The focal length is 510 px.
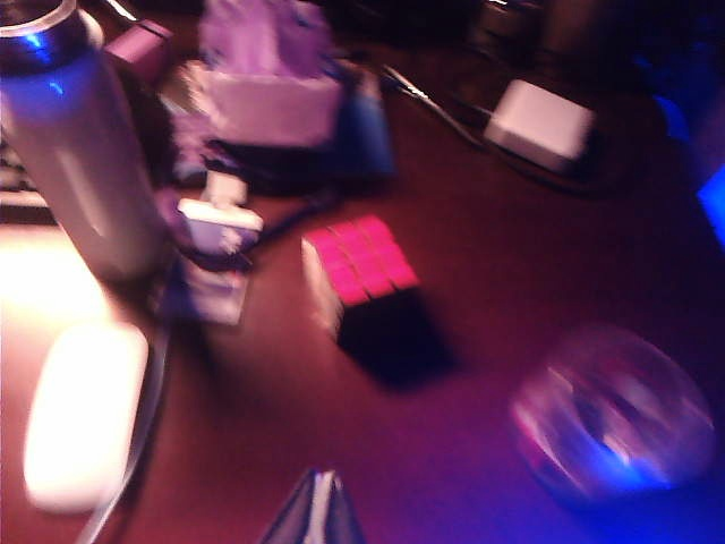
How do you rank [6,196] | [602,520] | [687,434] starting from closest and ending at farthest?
[687,434]
[602,520]
[6,196]

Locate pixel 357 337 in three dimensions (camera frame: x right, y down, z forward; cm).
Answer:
(-1.1, 4.7, 37.9)

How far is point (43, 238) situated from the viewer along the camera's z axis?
398mm

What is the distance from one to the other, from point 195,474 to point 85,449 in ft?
0.214

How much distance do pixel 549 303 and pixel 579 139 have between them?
0.583 feet

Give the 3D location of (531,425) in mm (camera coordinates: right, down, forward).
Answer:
(103, 98, 333)

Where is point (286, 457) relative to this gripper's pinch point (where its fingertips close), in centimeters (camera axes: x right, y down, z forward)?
(-4.6, 8.0, 23.7)

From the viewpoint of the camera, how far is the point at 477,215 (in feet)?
1.535

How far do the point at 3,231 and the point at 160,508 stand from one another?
24.9cm

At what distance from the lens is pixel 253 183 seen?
17.67 inches

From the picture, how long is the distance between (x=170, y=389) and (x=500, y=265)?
275 millimetres

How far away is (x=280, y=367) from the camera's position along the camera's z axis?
36.4 cm

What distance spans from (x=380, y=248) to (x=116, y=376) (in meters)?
0.192

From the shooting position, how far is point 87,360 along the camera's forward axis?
336 millimetres

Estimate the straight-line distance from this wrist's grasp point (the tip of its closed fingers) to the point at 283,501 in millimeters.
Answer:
249

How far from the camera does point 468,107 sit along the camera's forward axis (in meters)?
0.545

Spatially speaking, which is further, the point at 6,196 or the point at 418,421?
the point at 6,196

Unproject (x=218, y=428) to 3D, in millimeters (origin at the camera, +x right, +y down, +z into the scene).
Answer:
(-100, 101, 336)

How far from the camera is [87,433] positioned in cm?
31.1

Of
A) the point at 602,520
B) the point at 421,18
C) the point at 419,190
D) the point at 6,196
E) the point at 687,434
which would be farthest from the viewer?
the point at 421,18

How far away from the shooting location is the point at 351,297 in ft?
1.100

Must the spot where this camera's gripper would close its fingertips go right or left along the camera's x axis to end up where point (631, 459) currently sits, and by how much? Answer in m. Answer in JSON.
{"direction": "right", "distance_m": 0.148}

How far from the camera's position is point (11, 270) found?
1.248ft

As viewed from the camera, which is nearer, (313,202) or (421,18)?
(313,202)

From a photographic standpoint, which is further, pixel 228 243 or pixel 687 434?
pixel 228 243

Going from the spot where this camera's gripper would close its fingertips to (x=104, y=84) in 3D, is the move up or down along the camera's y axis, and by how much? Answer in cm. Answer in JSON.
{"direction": "up", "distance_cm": 13.7}

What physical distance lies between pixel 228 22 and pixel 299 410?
0.324 m
